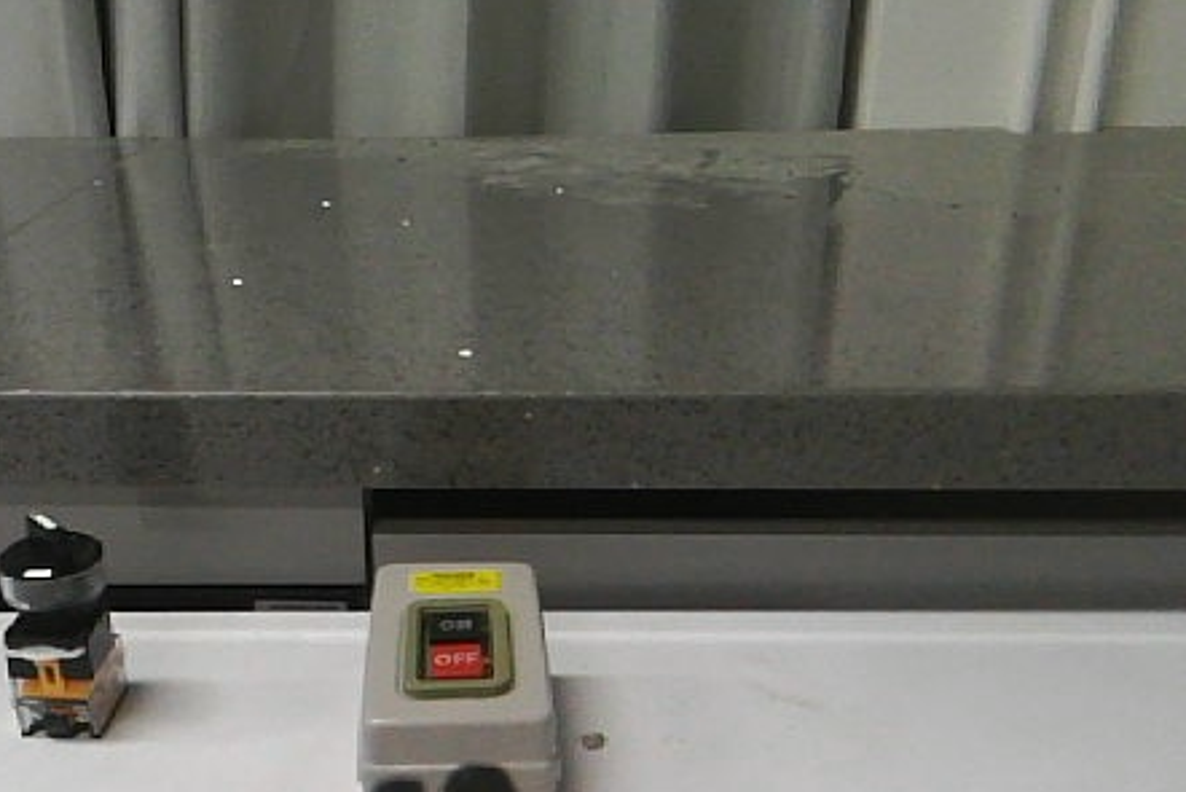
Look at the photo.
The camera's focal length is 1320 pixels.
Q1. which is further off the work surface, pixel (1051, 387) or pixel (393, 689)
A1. Pixel (1051, 387)

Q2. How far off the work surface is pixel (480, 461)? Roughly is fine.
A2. About 7 cm

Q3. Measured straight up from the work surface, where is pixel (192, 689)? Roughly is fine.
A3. About 0 cm

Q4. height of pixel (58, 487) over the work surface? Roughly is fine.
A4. About 6 cm

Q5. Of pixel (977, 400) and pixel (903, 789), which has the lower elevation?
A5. Pixel (903, 789)

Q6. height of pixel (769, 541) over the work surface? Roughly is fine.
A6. About 3 cm

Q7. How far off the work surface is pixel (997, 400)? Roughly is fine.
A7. About 9 cm

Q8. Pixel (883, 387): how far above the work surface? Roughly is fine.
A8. About 9 cm

